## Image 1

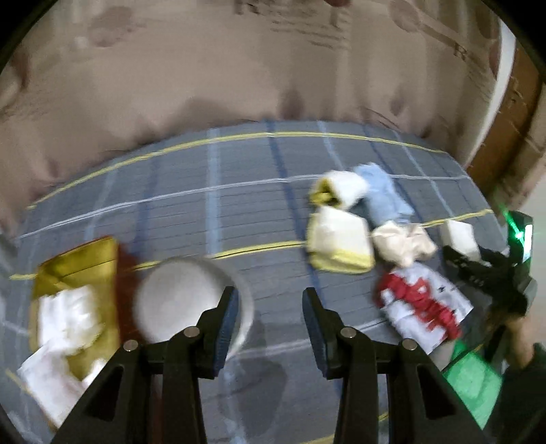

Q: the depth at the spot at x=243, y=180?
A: approx. 29.2cm
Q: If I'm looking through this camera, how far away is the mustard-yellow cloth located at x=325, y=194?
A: approx. 25.1cm
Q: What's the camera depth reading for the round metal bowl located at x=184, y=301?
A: approx. 15.9cm
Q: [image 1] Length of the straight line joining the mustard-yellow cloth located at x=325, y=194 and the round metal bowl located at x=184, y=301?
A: approx. 19.9cm
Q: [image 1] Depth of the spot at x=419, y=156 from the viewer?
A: approx. 37.2cm
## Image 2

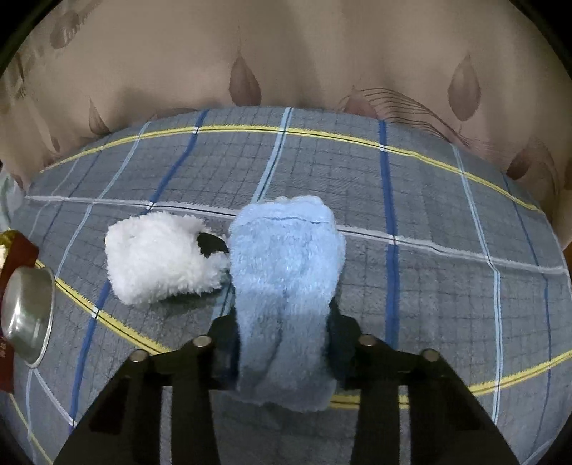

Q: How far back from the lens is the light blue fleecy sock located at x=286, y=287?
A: approx. 9.9cm
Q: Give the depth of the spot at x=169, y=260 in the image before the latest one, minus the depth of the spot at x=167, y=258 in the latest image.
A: 8.5cm
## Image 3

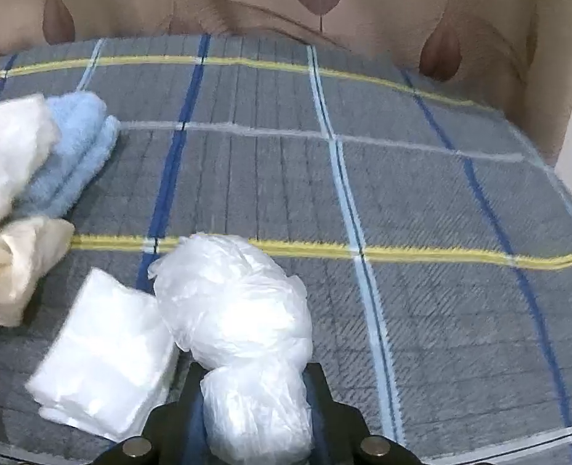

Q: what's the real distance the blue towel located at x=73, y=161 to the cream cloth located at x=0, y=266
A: approx. 8.3cm
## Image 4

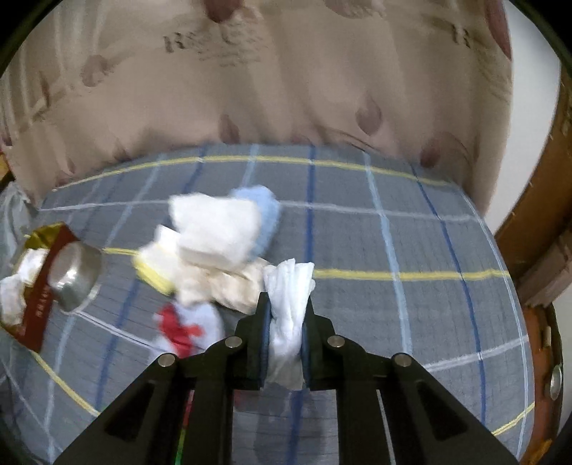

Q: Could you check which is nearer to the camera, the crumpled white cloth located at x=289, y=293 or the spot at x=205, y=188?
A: the crumpled white cloth located at x=289, y=293
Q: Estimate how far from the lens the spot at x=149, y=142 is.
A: approx. 37.7cm
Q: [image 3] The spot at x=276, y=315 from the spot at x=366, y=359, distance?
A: approx. 6.8cm
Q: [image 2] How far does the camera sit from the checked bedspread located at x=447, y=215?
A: approx. 15.4cm
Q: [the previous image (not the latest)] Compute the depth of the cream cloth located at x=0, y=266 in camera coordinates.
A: approx. 11.9cm
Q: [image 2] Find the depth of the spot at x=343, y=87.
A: approx. 19.2cm
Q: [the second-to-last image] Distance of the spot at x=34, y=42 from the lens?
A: approx. 31.2cm
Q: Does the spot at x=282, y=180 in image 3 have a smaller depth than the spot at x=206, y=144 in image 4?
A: yes
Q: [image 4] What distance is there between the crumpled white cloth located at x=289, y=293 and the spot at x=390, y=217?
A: approx. 24.7cm
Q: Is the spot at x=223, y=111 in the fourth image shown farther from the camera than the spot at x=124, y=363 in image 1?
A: yes
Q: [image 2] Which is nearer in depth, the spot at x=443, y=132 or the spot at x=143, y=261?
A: the spot at x=143, y=261
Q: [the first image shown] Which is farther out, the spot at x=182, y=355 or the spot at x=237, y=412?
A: the spot at x=237, y=412
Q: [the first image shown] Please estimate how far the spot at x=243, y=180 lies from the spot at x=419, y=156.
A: approx. 41.1cm
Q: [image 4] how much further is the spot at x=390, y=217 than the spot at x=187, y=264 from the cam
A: approx. 9.1cm
